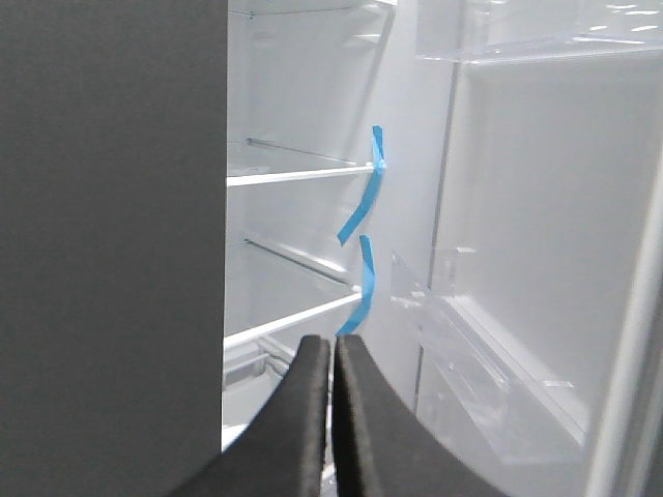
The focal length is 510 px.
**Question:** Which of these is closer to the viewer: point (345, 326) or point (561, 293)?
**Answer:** In the depth comparison of point (345, 326) and point (561, 293), the closer one is point (561, 293).

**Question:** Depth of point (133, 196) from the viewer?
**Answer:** By my estimate, point (133, 196) is 309 mm from the camera.

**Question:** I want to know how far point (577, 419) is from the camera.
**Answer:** The camera is separated from point (577, 419) by 343 mm.

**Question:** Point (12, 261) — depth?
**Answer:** Point (12, 261) sits 272 mm from the camera.

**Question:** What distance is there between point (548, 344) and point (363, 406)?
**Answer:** The 3D distance between point (548, 344) and point (363, 406) comes to 346 mm.

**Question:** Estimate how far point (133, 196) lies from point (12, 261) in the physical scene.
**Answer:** Going straight from point (12, 261) to point (133, 196) covers 72 mm.

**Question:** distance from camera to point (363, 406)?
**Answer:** Looking through the camera, point (363, 406) is about 82 mm away.

